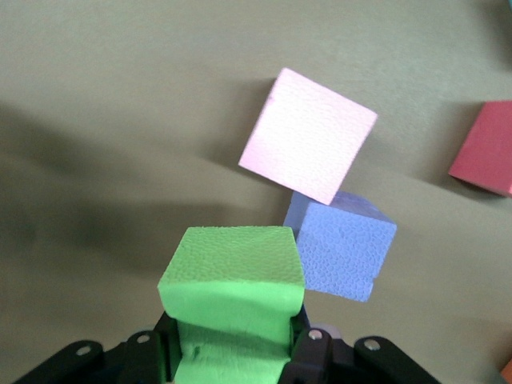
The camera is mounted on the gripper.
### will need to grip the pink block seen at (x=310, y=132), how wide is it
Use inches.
Something like 2.3 in.

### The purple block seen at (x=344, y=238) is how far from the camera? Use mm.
Close to 166 mm.

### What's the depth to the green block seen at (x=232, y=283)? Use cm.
I'd estimate 12.3 cm.

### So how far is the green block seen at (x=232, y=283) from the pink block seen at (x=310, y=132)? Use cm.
Best guess: 9.3 cm.

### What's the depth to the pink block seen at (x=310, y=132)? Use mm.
About 171 mm from the camera.

